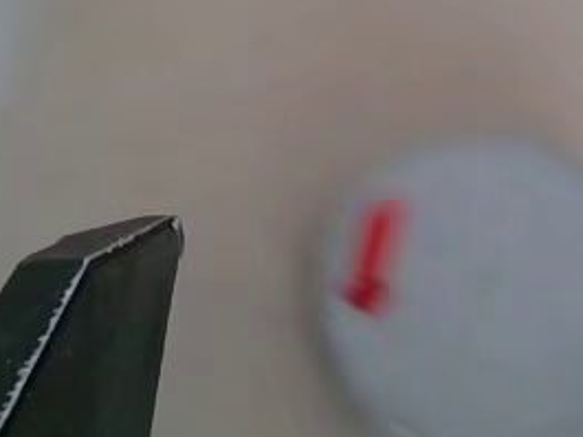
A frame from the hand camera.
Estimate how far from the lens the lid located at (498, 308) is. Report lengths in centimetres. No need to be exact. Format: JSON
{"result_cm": 14}
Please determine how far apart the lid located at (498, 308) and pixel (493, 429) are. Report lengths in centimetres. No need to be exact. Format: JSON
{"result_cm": 2}
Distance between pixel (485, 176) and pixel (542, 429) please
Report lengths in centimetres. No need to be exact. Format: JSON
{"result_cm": 4}
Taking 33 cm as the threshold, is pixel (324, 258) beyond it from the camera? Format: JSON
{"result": false}
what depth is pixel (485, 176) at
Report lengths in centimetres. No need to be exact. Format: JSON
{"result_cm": 15}
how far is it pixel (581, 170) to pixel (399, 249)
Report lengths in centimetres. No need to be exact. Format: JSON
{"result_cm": 4}
